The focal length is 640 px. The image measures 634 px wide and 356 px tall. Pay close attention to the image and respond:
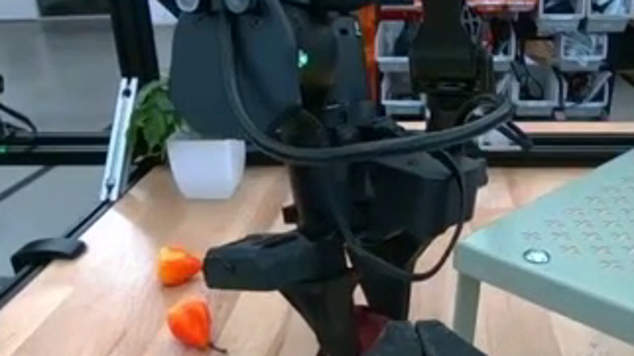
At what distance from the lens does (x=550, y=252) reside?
0.22 m

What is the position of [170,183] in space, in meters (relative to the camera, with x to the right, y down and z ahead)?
(-0.166, 0.008, 0.738)

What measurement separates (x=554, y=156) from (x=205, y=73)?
54.6cm

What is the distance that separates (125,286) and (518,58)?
6.753ft

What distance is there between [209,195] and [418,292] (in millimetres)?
281

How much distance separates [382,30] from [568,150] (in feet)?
6.33

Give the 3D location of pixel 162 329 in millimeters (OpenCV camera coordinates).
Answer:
(-112, 111, 461)

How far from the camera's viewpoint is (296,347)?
43.1 centimetres

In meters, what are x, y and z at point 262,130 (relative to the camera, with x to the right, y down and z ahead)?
(-0.023, -0.020, 0.286)

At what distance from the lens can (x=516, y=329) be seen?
1.425ft

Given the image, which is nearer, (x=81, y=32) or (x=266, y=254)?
(x=266, y=254)

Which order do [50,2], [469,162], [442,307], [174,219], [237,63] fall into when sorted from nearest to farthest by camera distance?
[237,63], [469,162], [442,307], [174,219], [50,2]

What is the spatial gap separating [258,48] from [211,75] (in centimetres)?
2.4

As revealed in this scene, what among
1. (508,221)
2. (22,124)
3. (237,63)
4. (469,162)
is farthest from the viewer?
(22,124)

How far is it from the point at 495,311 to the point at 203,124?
0.28 m

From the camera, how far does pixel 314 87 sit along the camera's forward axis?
306 mm

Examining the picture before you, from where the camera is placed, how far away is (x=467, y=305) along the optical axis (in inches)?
9.63

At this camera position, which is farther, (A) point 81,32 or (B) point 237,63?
(A) point 81,32

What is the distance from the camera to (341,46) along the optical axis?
0.33 m

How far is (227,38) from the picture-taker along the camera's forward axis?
0.28 meters

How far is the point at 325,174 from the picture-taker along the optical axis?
0.34 m

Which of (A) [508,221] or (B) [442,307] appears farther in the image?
(B) [442,307]

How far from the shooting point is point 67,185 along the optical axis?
3163mm
